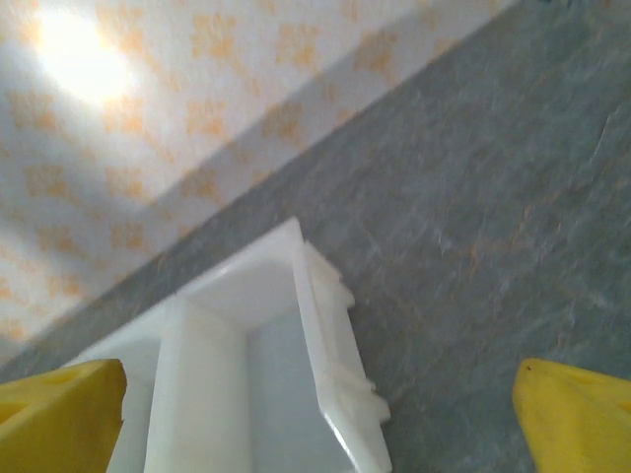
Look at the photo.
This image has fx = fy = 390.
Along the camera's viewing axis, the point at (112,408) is 9 centimeters out.
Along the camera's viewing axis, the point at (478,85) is 38 centimeters out.
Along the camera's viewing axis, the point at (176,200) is 54 centimeters out.
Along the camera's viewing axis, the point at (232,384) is 30 centimeters out.
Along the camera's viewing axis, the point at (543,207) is 27 centimeters out.
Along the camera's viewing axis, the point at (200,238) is 51 centimeters out.
